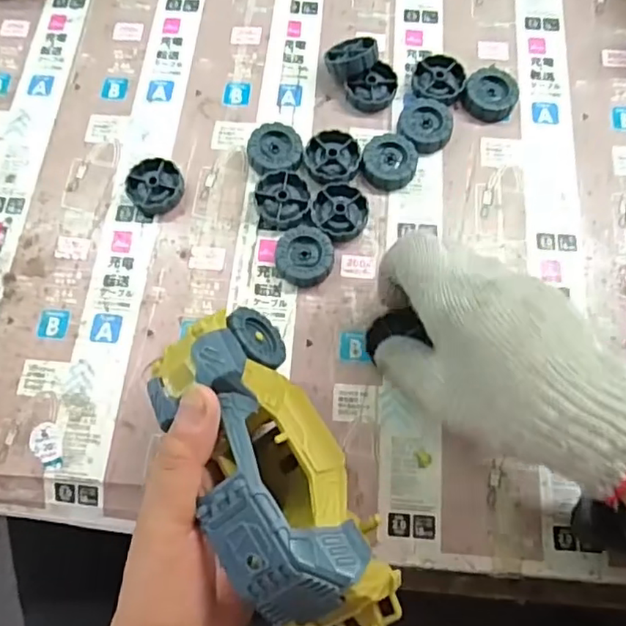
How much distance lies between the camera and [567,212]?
1.346ft

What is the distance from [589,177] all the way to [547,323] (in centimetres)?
19.2

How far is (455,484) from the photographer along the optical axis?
0.349 meters

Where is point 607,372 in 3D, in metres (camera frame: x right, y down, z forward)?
(0.134, 0.027, 0.267)

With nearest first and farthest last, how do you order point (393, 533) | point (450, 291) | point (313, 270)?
point (450, 291), point (393, 533), point (313, 270)

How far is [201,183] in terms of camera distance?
41.7 cm

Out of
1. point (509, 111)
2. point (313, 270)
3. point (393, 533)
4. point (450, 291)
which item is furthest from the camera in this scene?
point (509, 111)

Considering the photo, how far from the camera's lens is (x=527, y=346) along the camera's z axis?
0.889 feet

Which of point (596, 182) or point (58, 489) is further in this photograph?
point (596, 182)

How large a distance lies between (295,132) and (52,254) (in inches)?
7.48

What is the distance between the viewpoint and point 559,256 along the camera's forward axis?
398mm

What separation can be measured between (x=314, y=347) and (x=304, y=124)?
6.67 inches

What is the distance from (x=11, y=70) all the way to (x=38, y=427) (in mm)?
289

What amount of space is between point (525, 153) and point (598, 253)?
9.0 centimetres

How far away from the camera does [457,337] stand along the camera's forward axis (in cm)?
28.0

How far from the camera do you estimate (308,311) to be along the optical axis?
0.384 meters

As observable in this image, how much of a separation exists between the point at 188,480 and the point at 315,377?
126 mm

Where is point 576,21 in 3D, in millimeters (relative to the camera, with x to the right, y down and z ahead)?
(207, -229, 461)

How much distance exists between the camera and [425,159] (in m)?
0.422

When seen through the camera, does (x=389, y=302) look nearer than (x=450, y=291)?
No

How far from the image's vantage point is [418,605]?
428 mm

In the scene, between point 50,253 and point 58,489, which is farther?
point 50,253

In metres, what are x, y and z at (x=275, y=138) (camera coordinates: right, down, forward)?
(-0.026, -0.123, 0.413)
